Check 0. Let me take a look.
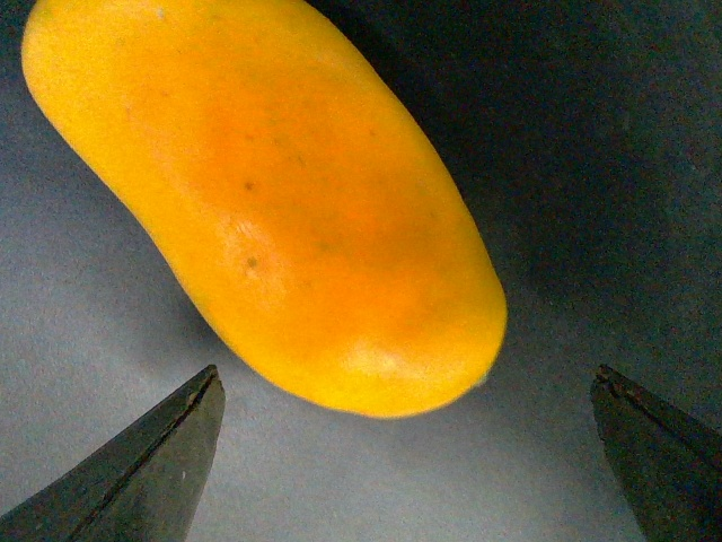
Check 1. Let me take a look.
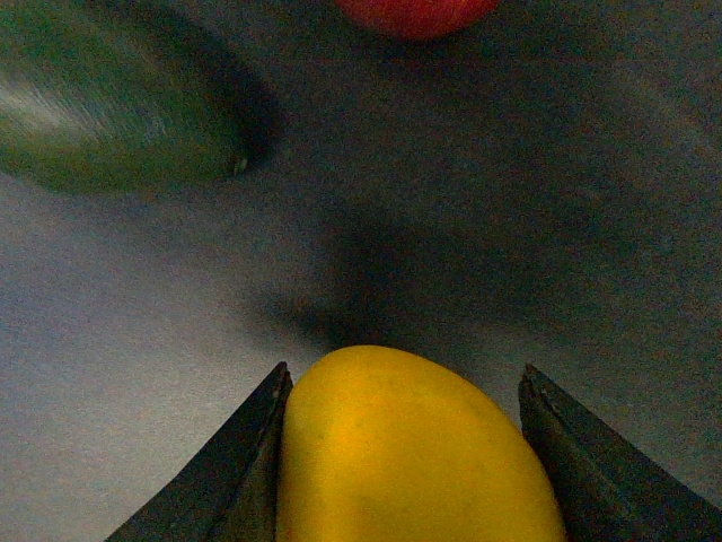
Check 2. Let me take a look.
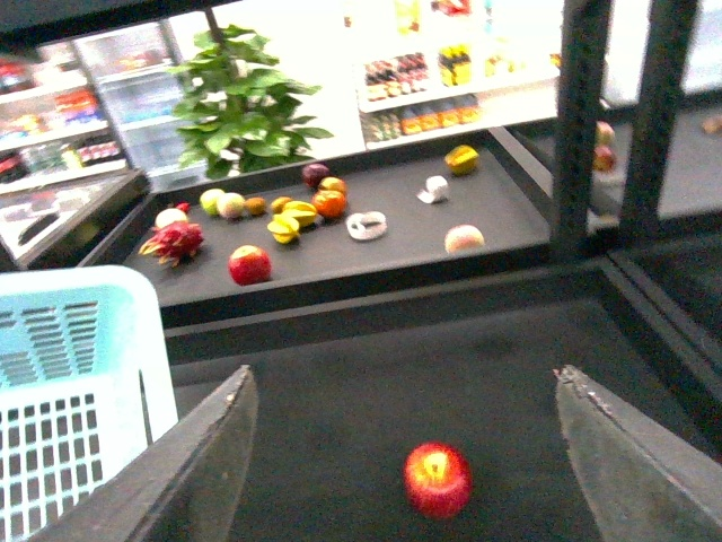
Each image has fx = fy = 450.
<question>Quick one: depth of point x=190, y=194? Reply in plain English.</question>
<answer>Depth: 1469 mm.</answer>
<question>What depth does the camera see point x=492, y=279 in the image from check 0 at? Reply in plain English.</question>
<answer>Roughly 102 mm.</answer>
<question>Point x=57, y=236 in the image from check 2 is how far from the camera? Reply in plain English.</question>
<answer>The camera is 1110 mm from point x=57, y=236 in the image from check 2.</answer>
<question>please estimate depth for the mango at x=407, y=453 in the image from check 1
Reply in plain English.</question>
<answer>The camera is 73 mm from the mango at x=407, y=453 in the image from check 1.</answer>
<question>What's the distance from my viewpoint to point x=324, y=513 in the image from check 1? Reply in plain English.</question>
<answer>Approximately 69 mm.</answer>
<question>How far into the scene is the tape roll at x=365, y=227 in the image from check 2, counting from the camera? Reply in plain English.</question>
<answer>1099 mm or so.</answer>
